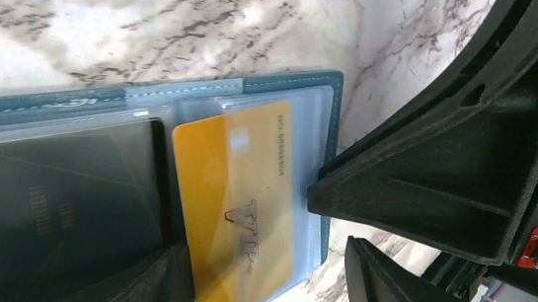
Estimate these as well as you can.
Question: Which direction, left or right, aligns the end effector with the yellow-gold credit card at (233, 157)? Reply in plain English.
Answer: For the yellow-gold credit card at (233, 157), it's left.

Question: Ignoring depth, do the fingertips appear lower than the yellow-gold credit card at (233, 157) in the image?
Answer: Yes.

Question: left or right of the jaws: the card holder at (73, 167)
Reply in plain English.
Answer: Left, as far as I can tell.

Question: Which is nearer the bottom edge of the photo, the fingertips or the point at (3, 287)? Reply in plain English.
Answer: The point at (3, 287) is closer to the bottom edge than the fingertips.

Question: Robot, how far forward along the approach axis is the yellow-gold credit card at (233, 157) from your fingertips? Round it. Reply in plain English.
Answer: Approx. 2cm.

